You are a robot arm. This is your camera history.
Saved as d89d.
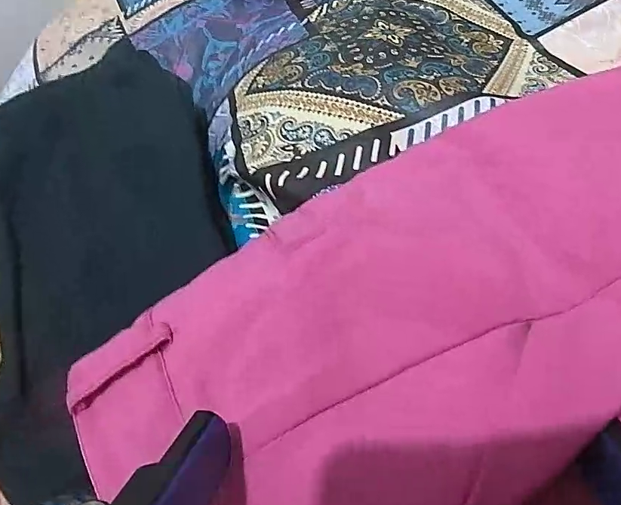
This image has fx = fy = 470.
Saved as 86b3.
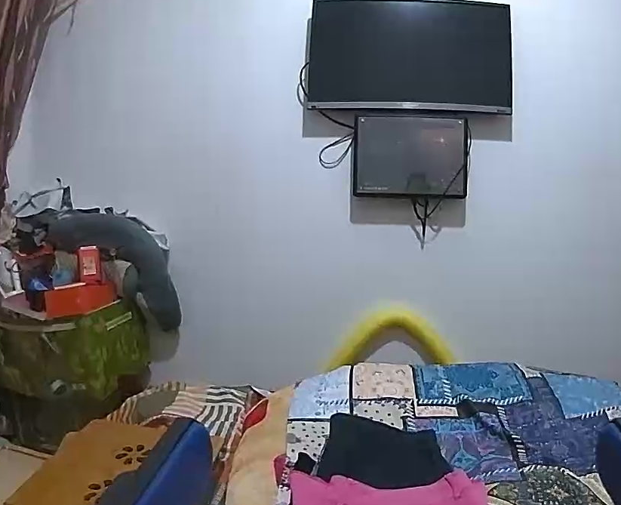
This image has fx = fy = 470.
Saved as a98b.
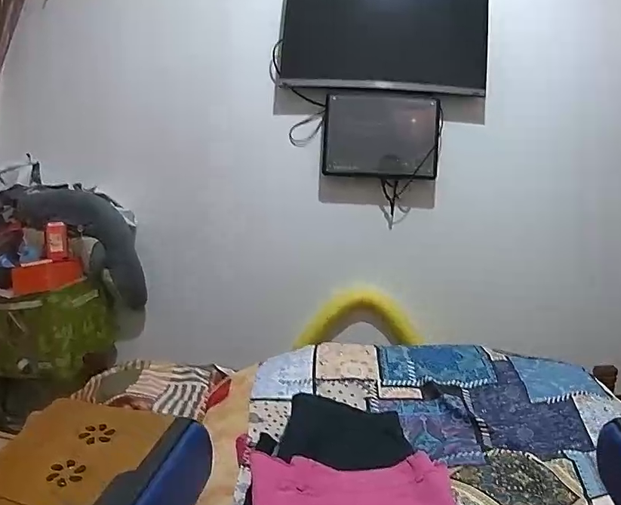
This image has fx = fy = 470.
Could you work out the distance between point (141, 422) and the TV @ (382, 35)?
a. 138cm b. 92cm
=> a
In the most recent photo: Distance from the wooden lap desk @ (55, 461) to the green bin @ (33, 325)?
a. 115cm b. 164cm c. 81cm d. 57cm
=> c
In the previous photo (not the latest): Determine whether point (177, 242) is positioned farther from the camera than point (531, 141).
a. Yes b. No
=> a
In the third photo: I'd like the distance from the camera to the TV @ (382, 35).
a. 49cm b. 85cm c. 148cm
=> c
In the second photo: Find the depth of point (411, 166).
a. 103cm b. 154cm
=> b
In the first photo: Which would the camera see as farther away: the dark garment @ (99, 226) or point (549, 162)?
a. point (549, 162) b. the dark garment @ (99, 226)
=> b
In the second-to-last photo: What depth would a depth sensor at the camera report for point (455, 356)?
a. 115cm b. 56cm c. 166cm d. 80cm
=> c
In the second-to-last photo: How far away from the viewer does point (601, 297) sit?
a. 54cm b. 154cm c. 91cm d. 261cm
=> b
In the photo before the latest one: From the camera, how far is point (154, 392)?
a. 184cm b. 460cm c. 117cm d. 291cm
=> c
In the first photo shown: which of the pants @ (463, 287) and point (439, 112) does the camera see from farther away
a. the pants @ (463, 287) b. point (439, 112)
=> b
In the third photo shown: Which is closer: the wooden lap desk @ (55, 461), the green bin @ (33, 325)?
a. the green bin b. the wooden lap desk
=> b
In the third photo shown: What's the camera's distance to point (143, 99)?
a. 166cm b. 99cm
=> a
